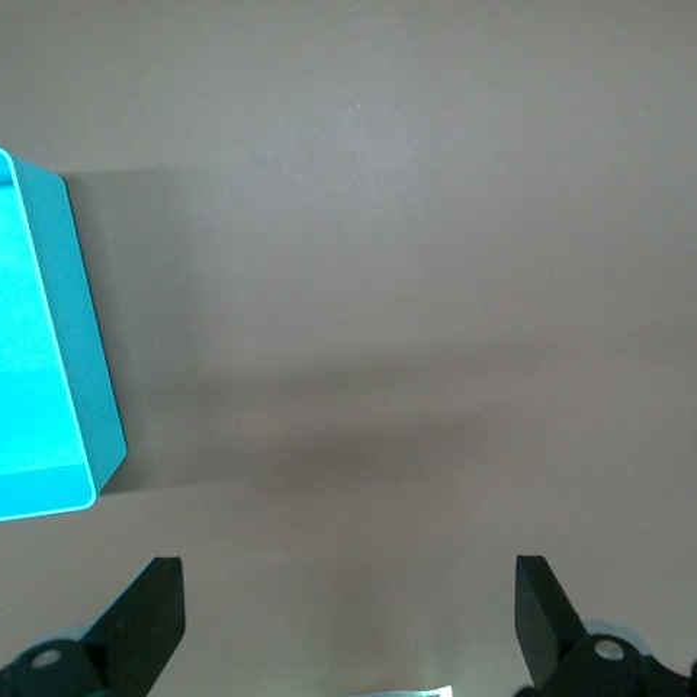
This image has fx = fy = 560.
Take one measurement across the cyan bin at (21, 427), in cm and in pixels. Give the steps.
Physical span ≈ 33.0 cm
Edges: (22, 161), (22, 517)
Apparent span = 517 − 161 = 356 px
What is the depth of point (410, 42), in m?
0.524
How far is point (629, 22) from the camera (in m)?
0.530
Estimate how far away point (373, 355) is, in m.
0.595
